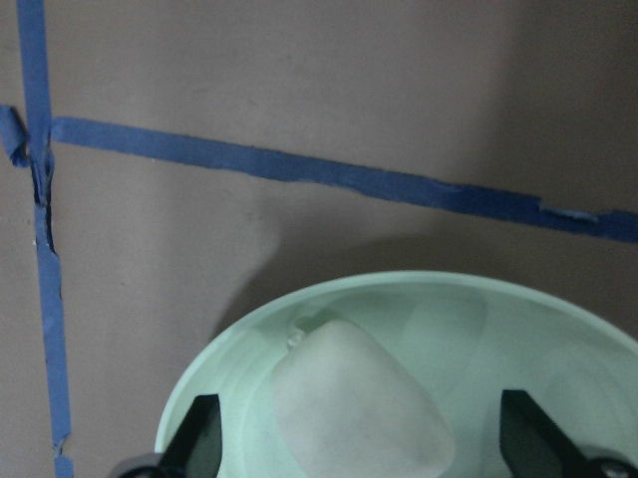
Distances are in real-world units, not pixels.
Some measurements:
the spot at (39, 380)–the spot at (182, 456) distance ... 14 cm
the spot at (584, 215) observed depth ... 15 cm
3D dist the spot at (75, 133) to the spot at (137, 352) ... 9 cm
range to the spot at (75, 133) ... 17 cm
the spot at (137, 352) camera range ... 20 cm
